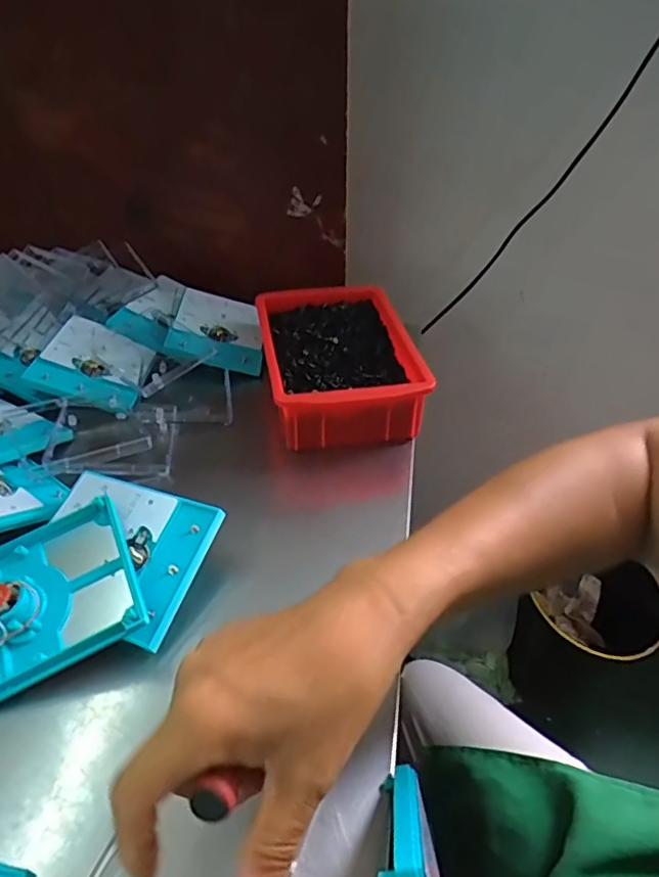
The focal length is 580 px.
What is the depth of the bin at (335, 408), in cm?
56.3
